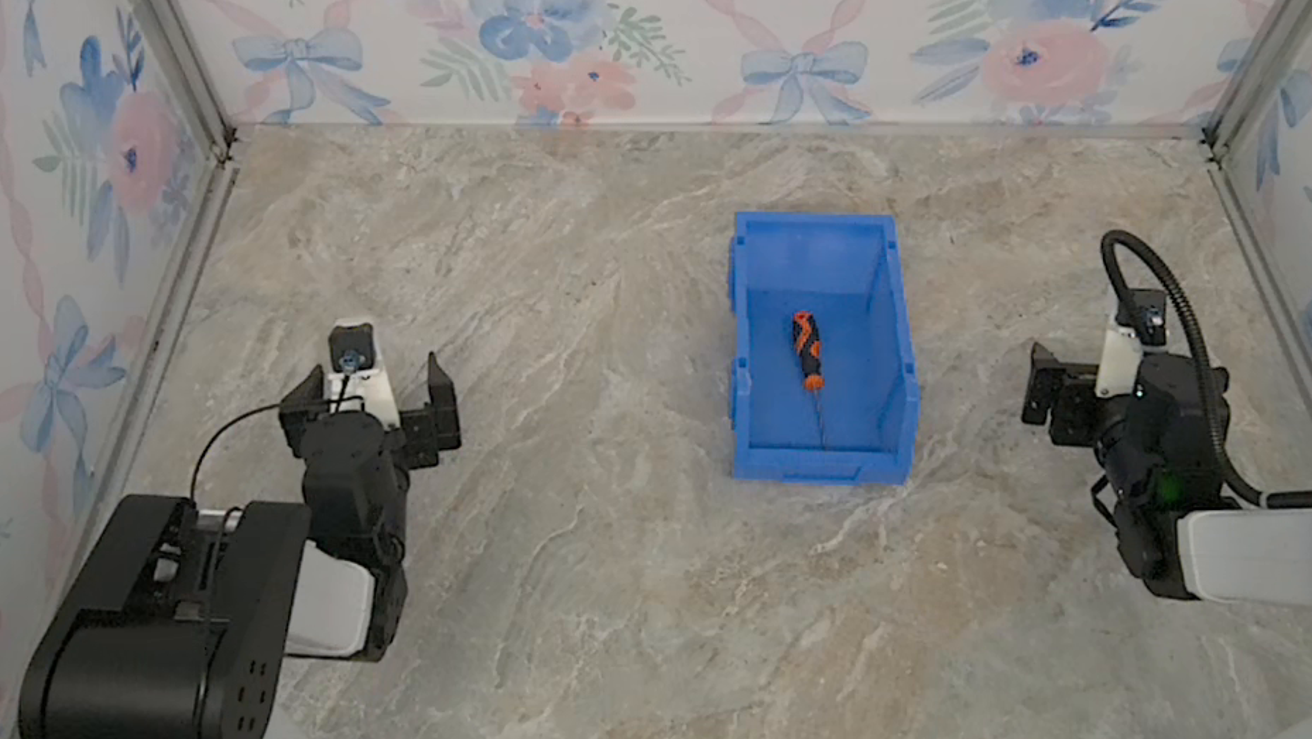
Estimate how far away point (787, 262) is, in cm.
112.4
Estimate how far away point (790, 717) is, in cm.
82.9
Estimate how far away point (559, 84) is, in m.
1.211
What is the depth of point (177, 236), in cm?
119.0
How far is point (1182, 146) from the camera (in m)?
1.218
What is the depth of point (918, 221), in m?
1.145
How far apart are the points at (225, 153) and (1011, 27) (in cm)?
91.2
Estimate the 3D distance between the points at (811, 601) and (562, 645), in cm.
21.1
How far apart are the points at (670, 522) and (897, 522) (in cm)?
20.1
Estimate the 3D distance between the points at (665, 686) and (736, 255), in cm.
37.7
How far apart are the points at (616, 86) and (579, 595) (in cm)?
57.7
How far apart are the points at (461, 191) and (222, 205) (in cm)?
26.6
